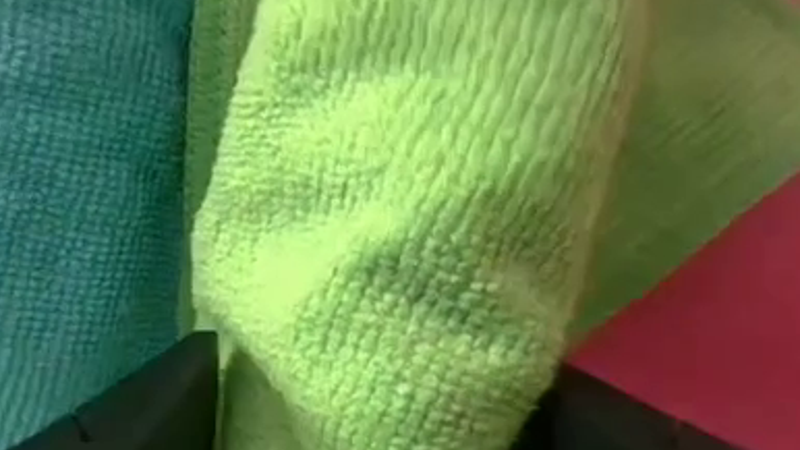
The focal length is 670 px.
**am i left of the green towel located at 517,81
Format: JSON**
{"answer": true}

